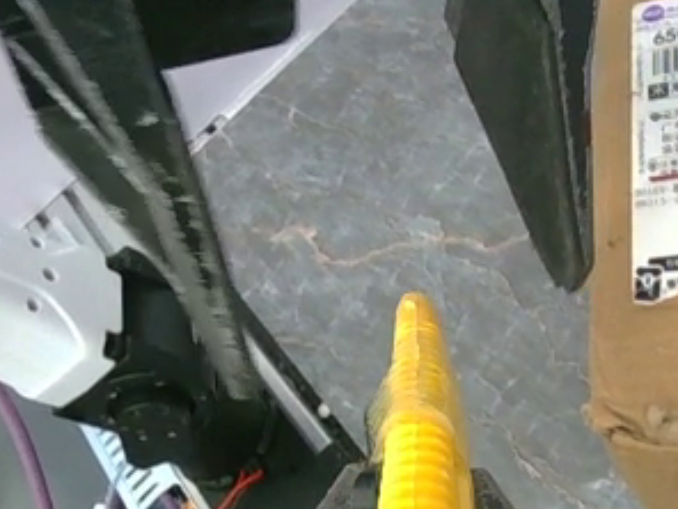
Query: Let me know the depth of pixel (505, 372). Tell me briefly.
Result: It's roughly 49.3 cm from the lens.
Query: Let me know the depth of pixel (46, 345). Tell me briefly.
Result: It's roughly 40.5 cm from the lens.
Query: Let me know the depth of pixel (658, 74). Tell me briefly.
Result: It's roughly 31.6 cm from the lens.
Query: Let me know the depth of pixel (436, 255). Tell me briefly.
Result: It's roughly 55.7 cm from the lens.
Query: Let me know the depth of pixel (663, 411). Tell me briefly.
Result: It's roughly 25.0 cm from the lens.
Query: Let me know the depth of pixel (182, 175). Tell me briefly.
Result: It's roughly 15.5 cm from the lens.
